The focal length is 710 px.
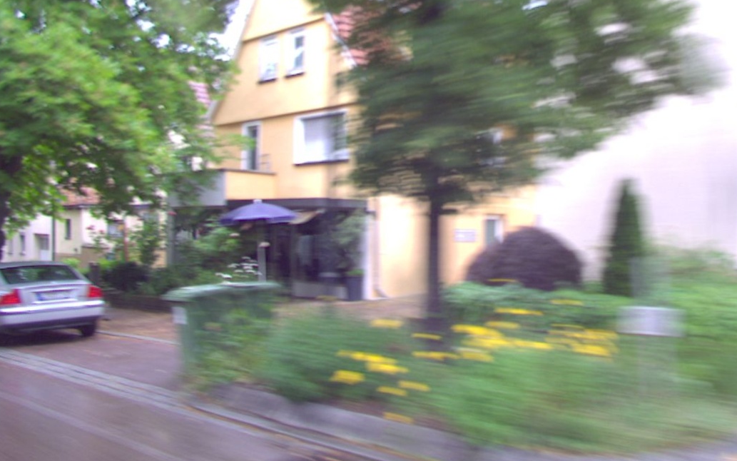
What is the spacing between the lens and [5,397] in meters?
12.7

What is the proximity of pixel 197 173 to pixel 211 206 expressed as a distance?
3.78ft

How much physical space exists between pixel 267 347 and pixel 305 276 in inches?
527

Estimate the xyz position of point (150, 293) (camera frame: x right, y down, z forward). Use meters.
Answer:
(-5.50, 1.59, 19.36)

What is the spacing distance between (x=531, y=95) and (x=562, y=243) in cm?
577

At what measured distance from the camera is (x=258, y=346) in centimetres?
856

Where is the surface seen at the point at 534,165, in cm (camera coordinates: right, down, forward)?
(141, -54, 590)

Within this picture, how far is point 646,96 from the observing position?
9.03m

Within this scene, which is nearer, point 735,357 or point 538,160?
point 735,357

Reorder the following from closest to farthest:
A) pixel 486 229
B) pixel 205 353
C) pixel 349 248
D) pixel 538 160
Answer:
1. pixel 538 160
2. pixel 205 353
3. pixel 349 248
4. pixel 486 229

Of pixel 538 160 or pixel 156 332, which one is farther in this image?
pixel 156 332

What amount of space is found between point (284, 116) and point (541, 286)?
509 inches

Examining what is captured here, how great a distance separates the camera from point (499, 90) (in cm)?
571

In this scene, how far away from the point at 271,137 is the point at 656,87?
14657 millimetres

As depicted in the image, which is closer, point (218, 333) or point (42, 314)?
point (218, 333)

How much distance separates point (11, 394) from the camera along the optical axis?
1272cm

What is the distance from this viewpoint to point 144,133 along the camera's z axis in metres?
14.0

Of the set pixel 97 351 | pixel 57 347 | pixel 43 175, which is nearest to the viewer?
pixel 97 351

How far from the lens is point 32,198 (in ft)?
78.5

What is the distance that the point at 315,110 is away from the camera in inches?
804

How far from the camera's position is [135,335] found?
14064 millimetres

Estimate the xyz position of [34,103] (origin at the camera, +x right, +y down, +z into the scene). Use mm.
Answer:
(-5360, -1998, 12633)

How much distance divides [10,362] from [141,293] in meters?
7.66
